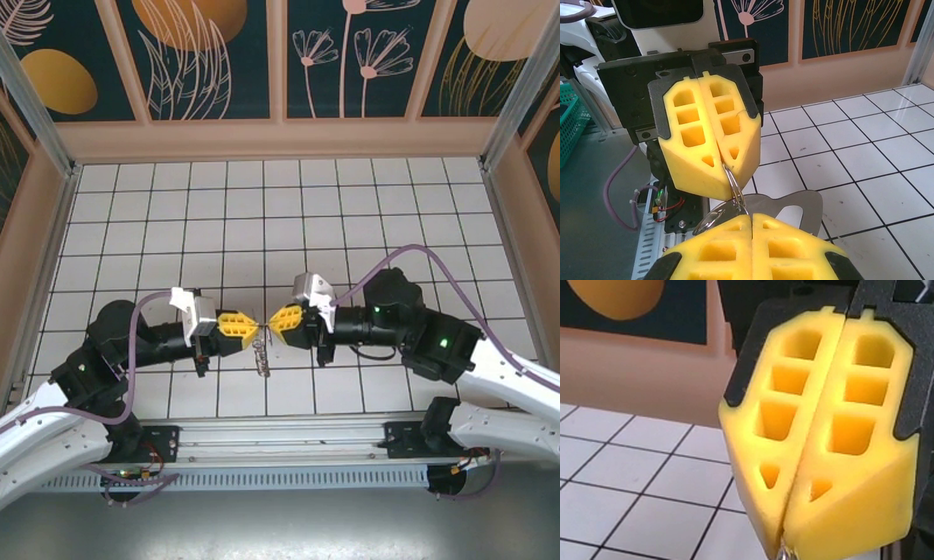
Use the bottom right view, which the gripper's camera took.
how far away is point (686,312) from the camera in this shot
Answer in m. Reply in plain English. In camera coordinates, point (686,312) has a depth of 0.789 m.
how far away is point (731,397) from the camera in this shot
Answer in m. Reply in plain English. In camera coordinates, point (731,397) has a depth of 0.128 m.
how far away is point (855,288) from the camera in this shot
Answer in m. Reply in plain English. In camera coordinates, point (855,288) has a depth of 0.142 m.
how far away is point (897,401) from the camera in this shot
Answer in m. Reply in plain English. In camera coordinates, point (897,401) has a depth of 0.114 m.
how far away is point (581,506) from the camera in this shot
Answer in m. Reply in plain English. In camera coordinates, point (581,506) has a depth of 0.601 m.
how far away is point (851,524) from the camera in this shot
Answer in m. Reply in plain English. In camera coordinates, point (851,524) has a depth of 0.110 m.
